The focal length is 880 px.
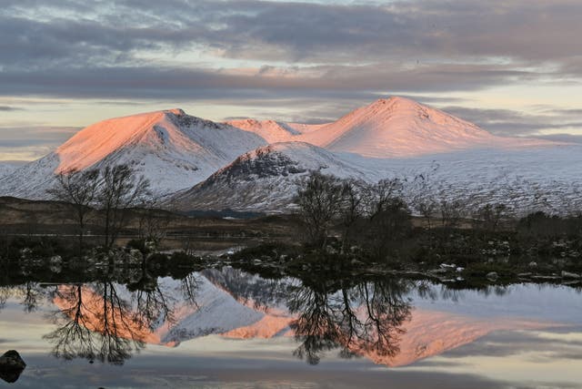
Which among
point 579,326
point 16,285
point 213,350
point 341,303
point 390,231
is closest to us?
point 213,350

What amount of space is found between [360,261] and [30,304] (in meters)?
30.9

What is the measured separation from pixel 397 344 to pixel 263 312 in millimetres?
10763

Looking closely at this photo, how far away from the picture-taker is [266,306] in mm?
39750

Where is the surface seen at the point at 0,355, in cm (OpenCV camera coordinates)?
(-810, 449, 2448)

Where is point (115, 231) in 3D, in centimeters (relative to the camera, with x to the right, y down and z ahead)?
(-1481, 314, 7394)

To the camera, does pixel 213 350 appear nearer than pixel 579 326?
Yes

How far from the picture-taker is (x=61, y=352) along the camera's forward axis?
25.8m

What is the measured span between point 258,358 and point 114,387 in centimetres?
573

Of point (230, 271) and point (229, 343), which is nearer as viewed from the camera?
point (229, 343)

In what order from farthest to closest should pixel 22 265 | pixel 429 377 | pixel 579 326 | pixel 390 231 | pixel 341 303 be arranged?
pixel 390 231 → pixel 22 265 → pixel 341 303 → pixel 579 326 → pixel 429 377

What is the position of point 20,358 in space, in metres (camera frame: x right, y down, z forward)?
(-7.06, 4.27, 22.92)

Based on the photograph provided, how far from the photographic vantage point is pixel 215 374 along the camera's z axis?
22.4m

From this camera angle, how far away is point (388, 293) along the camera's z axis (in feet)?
146

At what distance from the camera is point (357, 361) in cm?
2475

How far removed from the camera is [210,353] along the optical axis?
85.6 feet

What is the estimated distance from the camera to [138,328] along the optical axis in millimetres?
31391

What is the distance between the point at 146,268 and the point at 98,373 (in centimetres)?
4391

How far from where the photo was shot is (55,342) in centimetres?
2755

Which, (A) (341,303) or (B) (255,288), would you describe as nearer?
(A) (341,303)

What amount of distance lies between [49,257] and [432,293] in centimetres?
3477

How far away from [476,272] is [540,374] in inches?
1464

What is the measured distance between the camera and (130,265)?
6606 centimetres
